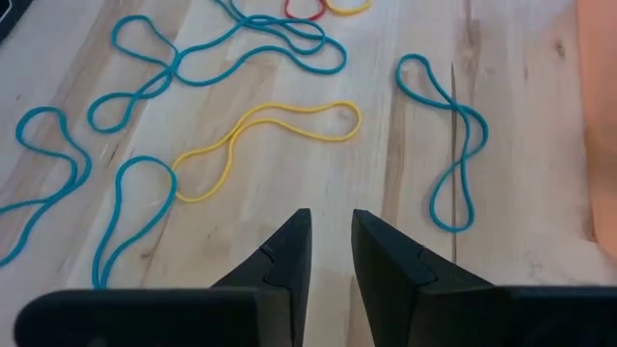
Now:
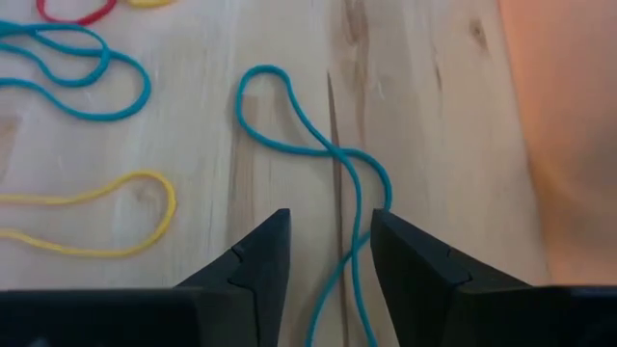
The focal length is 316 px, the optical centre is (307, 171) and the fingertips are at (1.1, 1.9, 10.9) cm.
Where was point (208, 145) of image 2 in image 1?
[379, 94]
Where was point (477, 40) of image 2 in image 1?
[558, 53]
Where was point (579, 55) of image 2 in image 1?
out of view
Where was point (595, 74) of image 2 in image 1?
out of view
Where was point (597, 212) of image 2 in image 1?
out of view
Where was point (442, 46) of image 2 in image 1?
[532, 55]
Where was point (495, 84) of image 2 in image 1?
[567, 82]
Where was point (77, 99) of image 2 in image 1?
[306, 60]
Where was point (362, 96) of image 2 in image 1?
[473, 79]
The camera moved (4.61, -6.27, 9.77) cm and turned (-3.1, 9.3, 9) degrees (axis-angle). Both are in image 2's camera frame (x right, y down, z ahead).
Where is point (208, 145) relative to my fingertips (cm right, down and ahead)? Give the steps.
Same point in image 1: (379, 94)
Lens distortion: small
Corrected for the turn = (379, 94) rotated by (3.1, -9.3, -9) degrees = (313, 71)
Disparity in x = 313 - 208 = 105 px
Pixels from centre = 313 - 307 = 6 px
Depth = (focal length · move right - pixels from centre · move ahead) / disparity = (316 · 4.61 - 6 · 9.77) / 105 = (1456.76 - 58.62) / 105 = 1398.14 / 105 = 13.3 cm
Right of the camera = (x - centre x) · depth / focal length = (208 - 307) · 13.3 / 316 = -4.2 cm
Down from the camera = (y - centre y) · depth / focal length = (145 - 171) · 13.3 / 316 = -1.1 cm
From the fingertips = (right, down, depth) - fingertips = (-4.2, -1.1, 13.3) - (1.1, 1.9, 10.9) = (-5.3, -3.0, 2.4) cm
Would closing now pinch that exact spot? no
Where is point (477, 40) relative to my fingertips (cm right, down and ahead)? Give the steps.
Same point in image 1: (558, 53)
Lens distortion: small, but the shift is too small to rely on once the turn is undone
Depth ≈ 16.6 cm
Right of the camera ≈ 9.1 cm
Down from the camera ≈ -7.0 cm
From the fingertips = (right, down, depth) - fingertips = (9.1, -7.0, 16.6) - (1.1, 1.9, 10.9) = (8.0, -8.9, 5.7) cm
Would closing now pinch that exact spot? no
